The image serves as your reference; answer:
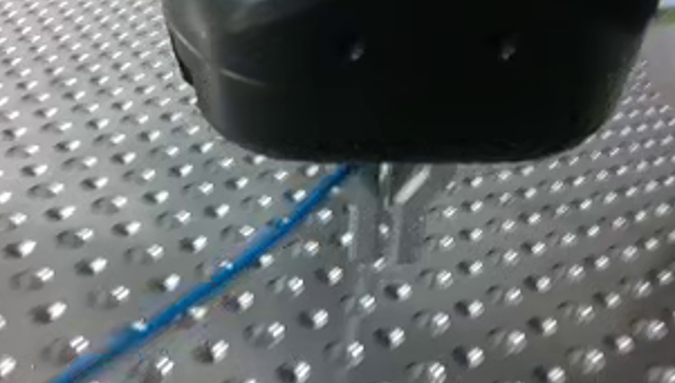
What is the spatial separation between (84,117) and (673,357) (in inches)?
8.31

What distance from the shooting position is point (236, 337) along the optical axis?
16.2cm

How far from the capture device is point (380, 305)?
7.13 inches

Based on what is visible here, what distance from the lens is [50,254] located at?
180 millimetres

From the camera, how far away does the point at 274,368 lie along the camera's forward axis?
15.4cm

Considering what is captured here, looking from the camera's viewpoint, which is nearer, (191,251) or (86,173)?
(191,251)

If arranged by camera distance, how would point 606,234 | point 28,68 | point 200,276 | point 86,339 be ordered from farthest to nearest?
point 28,68 > point 606,234 > point 200,276 > point 86,339

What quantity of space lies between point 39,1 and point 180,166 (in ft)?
0.673

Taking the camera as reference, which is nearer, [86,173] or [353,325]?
[353,325]

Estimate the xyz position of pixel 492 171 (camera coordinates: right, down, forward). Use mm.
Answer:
(61, -8, 267)

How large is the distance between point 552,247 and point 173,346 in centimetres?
12.7

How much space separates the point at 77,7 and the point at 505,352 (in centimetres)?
31.0

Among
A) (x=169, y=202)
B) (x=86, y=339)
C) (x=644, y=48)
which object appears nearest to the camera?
(x=86, y=339)

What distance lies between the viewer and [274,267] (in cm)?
18.9

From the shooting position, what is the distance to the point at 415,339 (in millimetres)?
171

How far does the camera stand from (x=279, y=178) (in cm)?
23.9

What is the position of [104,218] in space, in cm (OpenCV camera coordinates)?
(-6.8, 0.8, 19.9)

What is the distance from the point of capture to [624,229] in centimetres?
24.0

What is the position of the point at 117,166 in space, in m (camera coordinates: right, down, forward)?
(-0.073, -0.008, 0.227)

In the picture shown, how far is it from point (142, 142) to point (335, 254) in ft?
0.297

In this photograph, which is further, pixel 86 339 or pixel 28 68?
pixel 28 68

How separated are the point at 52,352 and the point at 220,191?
85 millimetres

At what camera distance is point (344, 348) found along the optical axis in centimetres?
16.4
